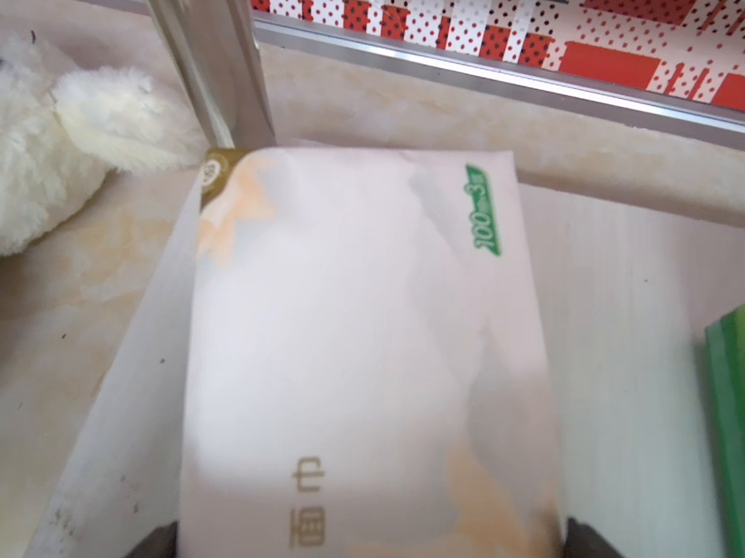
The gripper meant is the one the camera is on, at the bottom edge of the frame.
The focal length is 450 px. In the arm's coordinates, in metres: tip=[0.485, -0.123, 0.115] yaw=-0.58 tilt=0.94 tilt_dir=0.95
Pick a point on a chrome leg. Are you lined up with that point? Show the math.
Chrome leg: at (202, 24)
Where the gripper would land if lowered straight down: (368, 548)
Error right in the picture: about -0.046 m
Error up in the picture: about 0.122 m
Picture right, in the arm's axes = (cos(yaw), sin(yaw)) = (cos(-0.58), sin(-0.58)) = (0.836, -0.548)
Picture up, in the arm's axes = (-sin(yaw), cos(yaw)) = (0.548, 0.836)
Move = error right * picture right + error up * picture up = -0.046 * (0.836, -0.548) + 0.122 * (0.548, 0.836) = (0.028, 0.127) m
Goal = tip + move = (0.485, -0.123) + (0.028, 0.127) = (0.513, 0.004) m
Length of the move = sqrt(0.028^2 + 0.127^2) = 0.130 m
Lined up (within 0.02 m)? 0.130 >= 0.02, so no
